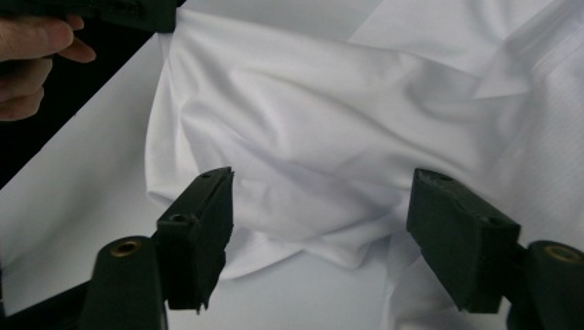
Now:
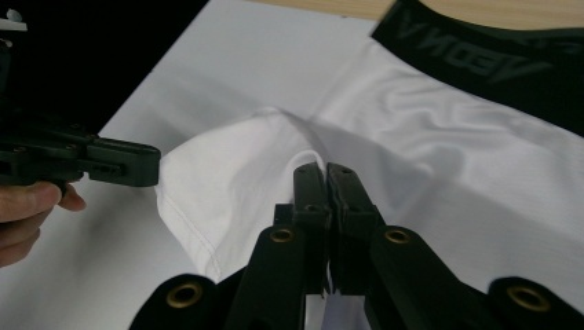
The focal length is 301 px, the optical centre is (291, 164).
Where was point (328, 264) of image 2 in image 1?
on the gripper
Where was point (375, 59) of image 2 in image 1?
out of view
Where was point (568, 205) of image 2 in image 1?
out of view
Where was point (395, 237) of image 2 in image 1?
on the gripper
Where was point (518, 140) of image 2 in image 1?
out of view
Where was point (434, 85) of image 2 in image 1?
out of view
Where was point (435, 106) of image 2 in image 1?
out of view
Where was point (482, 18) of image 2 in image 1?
out of view
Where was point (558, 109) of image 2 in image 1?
out of view
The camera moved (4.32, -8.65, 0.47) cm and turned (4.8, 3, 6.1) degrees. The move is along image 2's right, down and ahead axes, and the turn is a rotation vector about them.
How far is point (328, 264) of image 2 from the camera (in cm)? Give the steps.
Same point in image 1: it moves with the camera, so can't triangulate
Estimated depth ≈ 8.1 cm
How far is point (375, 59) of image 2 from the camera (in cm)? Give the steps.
Same point in image 1: out of view, so can't triangulate
Estimated depth ≈ 21.1 cm
